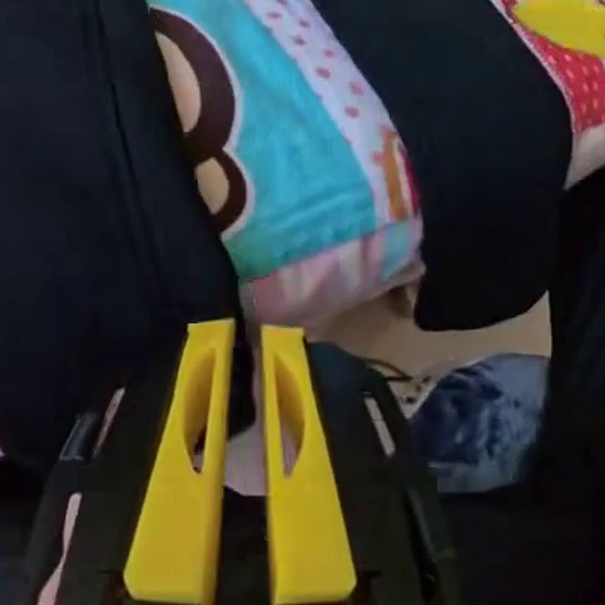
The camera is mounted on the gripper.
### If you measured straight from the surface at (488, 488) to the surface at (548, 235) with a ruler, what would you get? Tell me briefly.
Straight line: 21.8 cm.

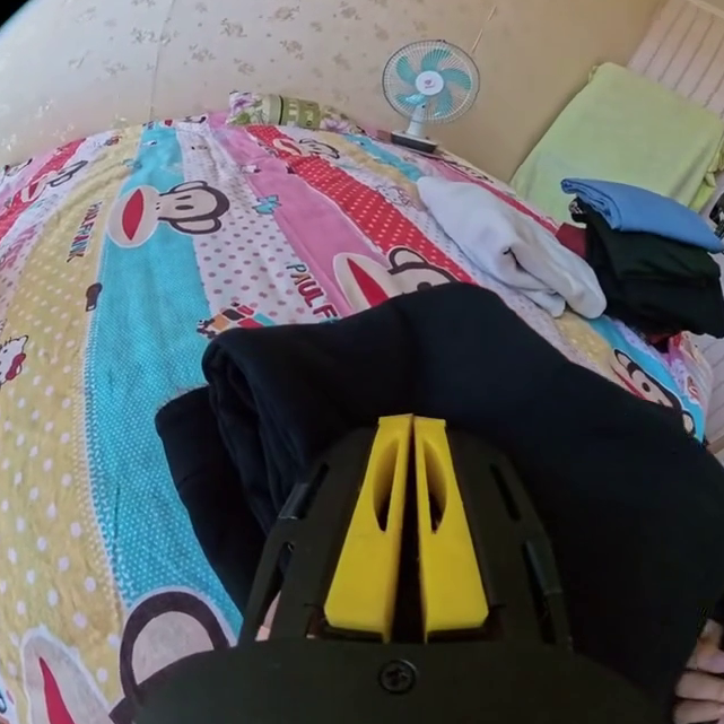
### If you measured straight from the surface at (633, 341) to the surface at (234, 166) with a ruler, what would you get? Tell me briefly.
Straight line: 89.3 cm.

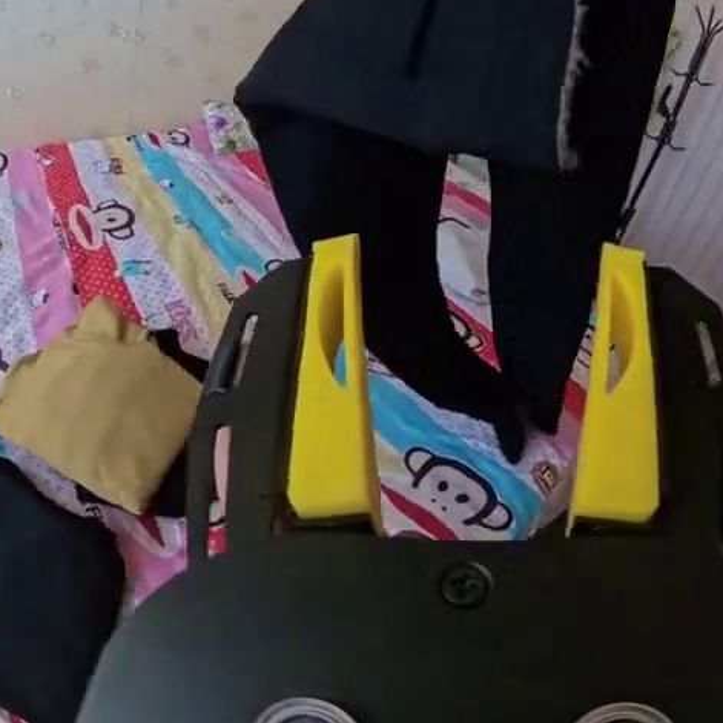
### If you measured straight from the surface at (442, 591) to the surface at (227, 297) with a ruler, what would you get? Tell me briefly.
Straight line: 97.9 cm.

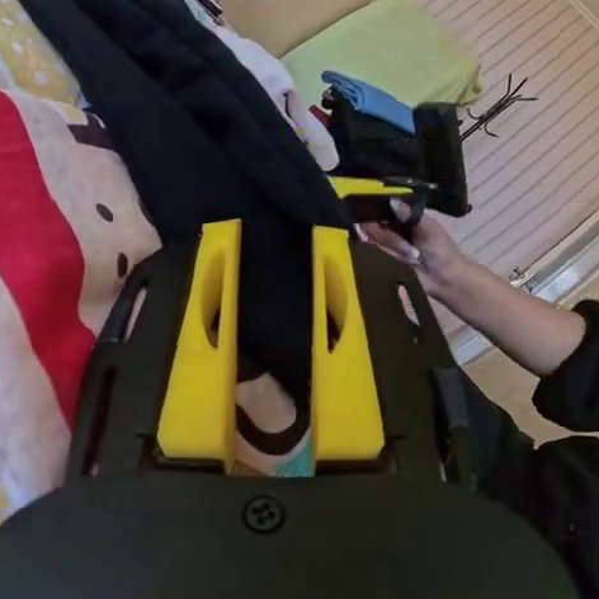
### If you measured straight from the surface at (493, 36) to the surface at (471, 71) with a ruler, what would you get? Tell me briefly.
Straight line: 55.9 cm.

